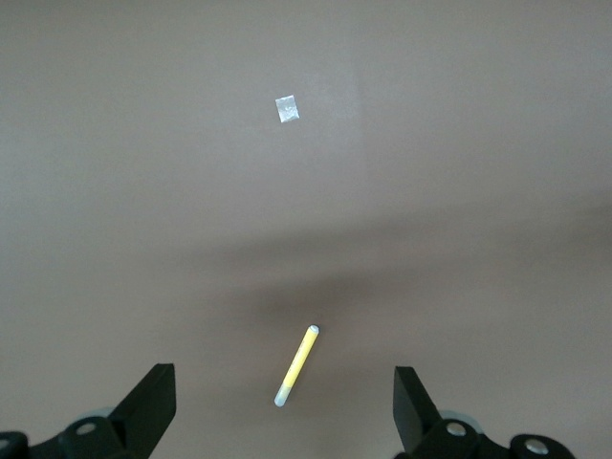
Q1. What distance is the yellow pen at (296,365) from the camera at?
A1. 525 mm or so.

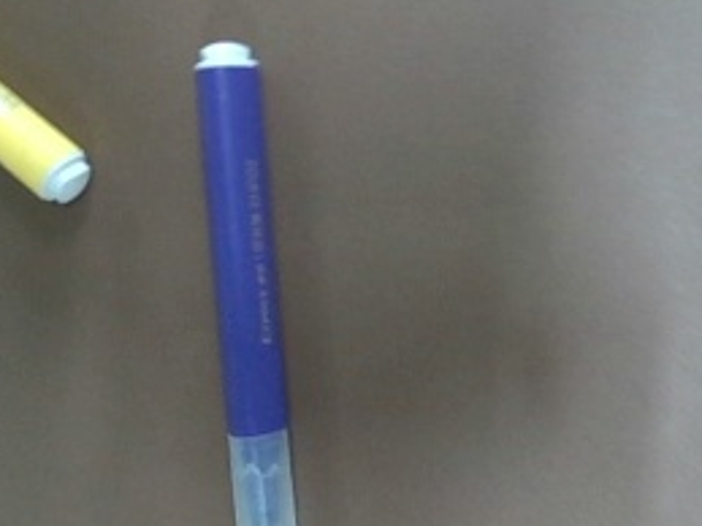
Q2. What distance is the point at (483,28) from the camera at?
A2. 251 mm or so.

